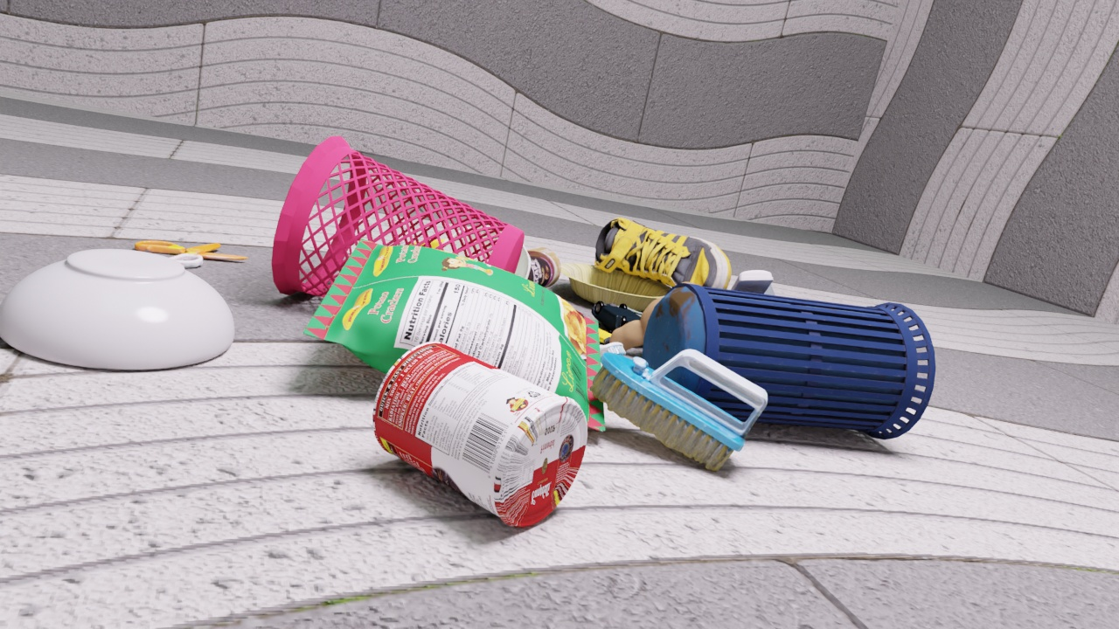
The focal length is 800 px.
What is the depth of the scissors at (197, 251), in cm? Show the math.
Opposite edges: (133, 247), (246, 256)
Actual size parallel to the image plane ≈ 13.6 cm
Size in pixels = √((246 - 133)² + (256 - 247)²) = 113 px
Depth = focal length · actual size / size in pixels = 800 · 13.6 / 113 = 96.3 cm
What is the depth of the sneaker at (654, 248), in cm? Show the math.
Opposite edges: (596, 240), (731, 273)
Actual size parallel to the image plane ≈ 20.4 cm
Size in pixels = √((731 - 596)² + (273 - 240)²) = 139 px
Depth = focal length · actual size / size in pixels = 800 · 20.4 / 139 = 117.4 cm
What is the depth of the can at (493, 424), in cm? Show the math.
Opposite edges: (381, 383), (574, 479)
Actual size parallel to the image plane ≈ 14.2 cm
Size in pixels = √((574 - 381)² + (479 - 383)²) = 216 px
Depth = focal length · actual size / size in pixels = 800 · 14.2 / 216 = 52.6 cm
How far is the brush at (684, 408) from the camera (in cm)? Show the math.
Opposite edges: (603, 353), (745, 435)
Actual size parallel to the image plane ≈ 13.7 cm
Size in pixels = √((745 - 603)² + (435 - 353)²) = 164 px
Depth = focal length · actual size / size in pixels = 800 · 13.7 / 164 = 66.8 cm
